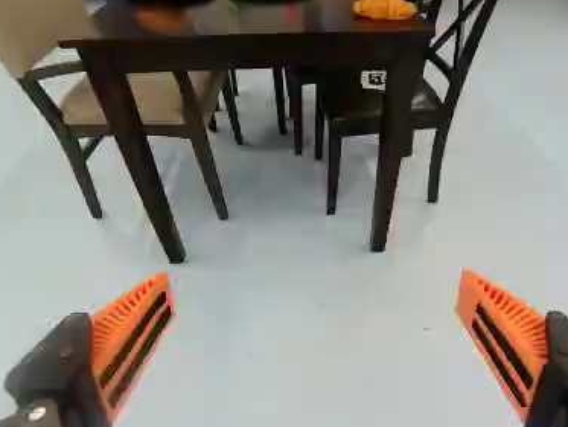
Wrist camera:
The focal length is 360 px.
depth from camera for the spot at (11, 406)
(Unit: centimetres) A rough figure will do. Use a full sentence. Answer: The picture puts the spot at (11, 406) at a depth of 93 cm.
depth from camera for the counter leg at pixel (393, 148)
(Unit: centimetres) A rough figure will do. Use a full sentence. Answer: The picture puts the counter leg at pixel (393, 148) at a depth of 93 cm.
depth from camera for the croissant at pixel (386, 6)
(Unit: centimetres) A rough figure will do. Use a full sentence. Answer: The picture puts the croissant at pixel (386, 6) at a depth of 76 cm.
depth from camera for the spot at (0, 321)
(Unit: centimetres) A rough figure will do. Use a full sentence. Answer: The picture puts the spot at (0, 321) at a depth of 111 cm.
